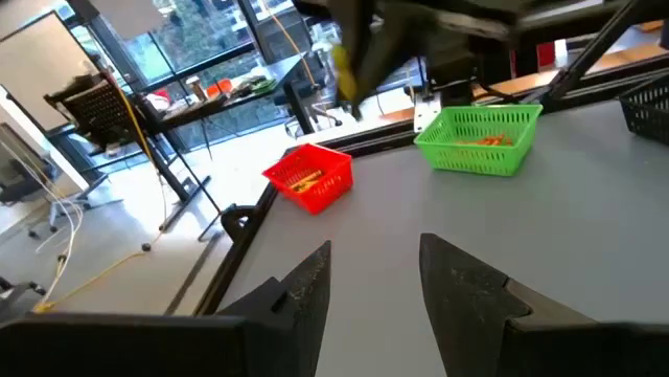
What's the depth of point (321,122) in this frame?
288.2 cm
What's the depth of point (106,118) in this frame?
209.0 cm
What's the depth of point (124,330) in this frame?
3.5 cm
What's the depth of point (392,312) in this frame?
36.2 cm
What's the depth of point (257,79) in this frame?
213.9 cm
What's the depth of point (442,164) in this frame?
52.2 cm
